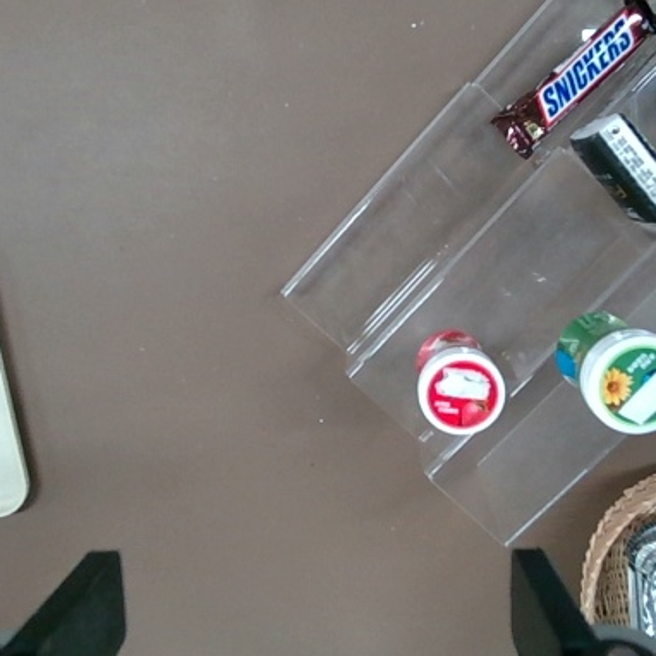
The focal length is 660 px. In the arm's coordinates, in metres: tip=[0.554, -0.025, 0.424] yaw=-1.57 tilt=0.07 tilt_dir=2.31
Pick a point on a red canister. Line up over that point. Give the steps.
Red canister: pixel (457, 383)
Where the gripper would land: (377, 302)
Offset right in the picture ~ 0.055 m
Offset up in the picture ~ -0.028 m
Picture right, in the arm's axes = (cos(yaw), sin(yaw)) = (cos(-1.57), sin(-1.57)) = (0.001, -1.000)
Picture up, in the arm's axes = (-sin(yaw), cos(yaw)) = (1.000, 0.001)
Move = offset right * picture right + offset up * picture up = 0.055 * (0.001, -1.000) + (-0.028) * (1.000, 0.001) = (-0.028, -0.055) m
Goal = tip + move = (0.554, -0.025) + (-0.028, -0.055) = (0.526, -0.080) m
Length of the move = sqrt((-0.028)**2 + (-0.055)**2) = 0.062 m
Already lined up (within 0.02 m)? 0.062 >= 0.02, so no
